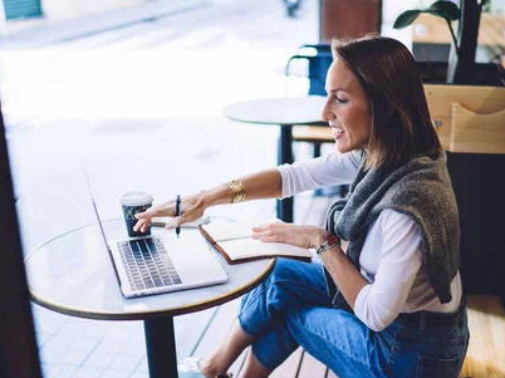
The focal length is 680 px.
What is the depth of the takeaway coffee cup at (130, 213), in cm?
183.5
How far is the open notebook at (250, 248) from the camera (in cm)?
179.4
